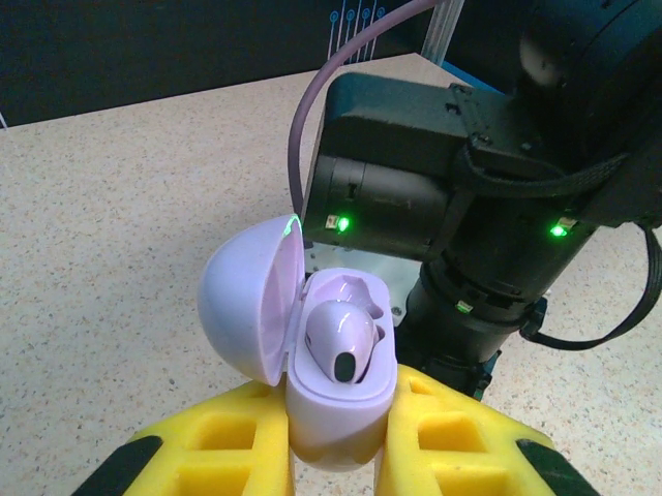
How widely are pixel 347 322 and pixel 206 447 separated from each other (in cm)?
3.2

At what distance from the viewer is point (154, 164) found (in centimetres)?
47.7

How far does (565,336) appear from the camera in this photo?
1.299 ft

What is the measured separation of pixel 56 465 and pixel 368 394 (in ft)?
0.960

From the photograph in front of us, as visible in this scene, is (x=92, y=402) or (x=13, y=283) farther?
(x=13, y=283)

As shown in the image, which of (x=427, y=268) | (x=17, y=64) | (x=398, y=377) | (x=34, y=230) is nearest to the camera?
(x=398, y=377)

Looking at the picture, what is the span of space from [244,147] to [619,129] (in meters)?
0.468

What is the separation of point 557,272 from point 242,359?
0.156 meters

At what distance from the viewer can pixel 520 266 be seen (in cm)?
16.8

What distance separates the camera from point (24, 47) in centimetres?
45.0

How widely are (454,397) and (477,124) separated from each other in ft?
0.350

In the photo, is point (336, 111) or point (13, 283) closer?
point (336, 111)

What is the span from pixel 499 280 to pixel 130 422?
0.266 metres

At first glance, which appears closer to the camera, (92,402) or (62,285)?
(92,402)

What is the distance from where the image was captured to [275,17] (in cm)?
61.4

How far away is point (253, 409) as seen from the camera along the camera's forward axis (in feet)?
0.231

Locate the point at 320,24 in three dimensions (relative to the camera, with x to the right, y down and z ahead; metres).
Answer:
(-0.018, -0.375, 0.671)

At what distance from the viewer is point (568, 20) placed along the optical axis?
0.430ft

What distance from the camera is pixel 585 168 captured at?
0.126 meters

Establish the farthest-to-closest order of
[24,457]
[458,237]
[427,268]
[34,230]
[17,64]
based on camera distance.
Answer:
[17,64]
[34,230]
[24,457]
[427,268]
[458,237]

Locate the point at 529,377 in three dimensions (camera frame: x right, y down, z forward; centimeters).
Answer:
(17.7, 11.7, 35.8)

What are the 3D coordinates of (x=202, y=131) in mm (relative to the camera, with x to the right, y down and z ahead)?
(-173, -155, 538)

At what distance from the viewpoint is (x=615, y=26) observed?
11.3cm
